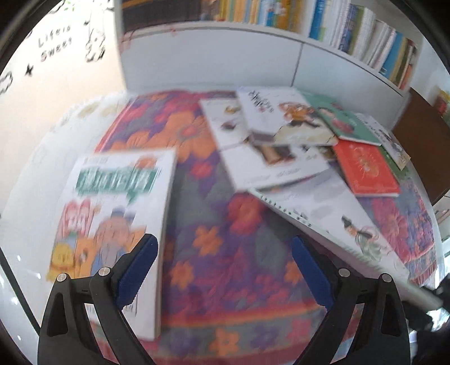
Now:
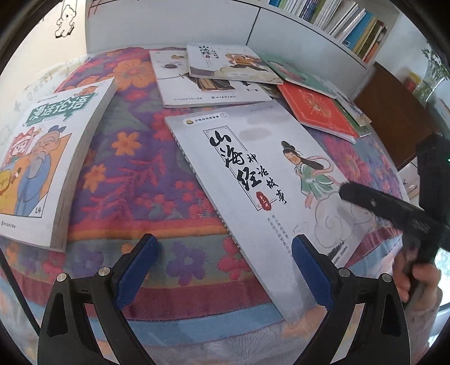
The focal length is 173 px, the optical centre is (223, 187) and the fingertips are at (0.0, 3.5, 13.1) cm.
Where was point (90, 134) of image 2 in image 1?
[165, 225]
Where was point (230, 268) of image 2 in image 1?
[294, 337]
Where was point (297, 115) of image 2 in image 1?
[351, 184]
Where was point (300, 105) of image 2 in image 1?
[353, 169]
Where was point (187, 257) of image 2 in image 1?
[266, 334]
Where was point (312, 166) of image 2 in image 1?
[366, 236]
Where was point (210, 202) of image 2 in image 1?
[285, 290]
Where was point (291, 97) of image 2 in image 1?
[345, 159]
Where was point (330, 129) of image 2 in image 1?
[377, 193]
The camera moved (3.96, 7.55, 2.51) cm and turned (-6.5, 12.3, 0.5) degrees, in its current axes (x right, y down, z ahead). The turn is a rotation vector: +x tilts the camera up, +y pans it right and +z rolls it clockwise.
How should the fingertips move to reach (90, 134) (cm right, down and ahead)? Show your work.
Match in image 1: (165, 225)
Lens distortion: too large to triangulate
Estimated depth ≈ 13.1 cm
Right of the camera ≈ -13.4 cm
Down from the camera ≈ -5.4 cm
From the fingertips = (right, down, depth) − fingertips = (-13.4, -5.4, 13.1) − (0.0, 3.5, 13.1) = (-13.4, -8.9, 0.0) cm
Between the fingers? no
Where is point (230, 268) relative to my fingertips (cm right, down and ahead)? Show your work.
Match in image 1: (294, 337)
Lens distortion: too large to triangulate
Estimated depth ≈ 11.6 cm
Right of the camera ≈ 0.6 cm
Down from the camera ≈ 5.9 cm
From the fingertips = (right, down, depth) − fingertips = (0.6, 5.9, 11.6) − (0.0, 3.5, 13.1) = (0.6, 2.4, -1.5) cm
Between the fingers? no
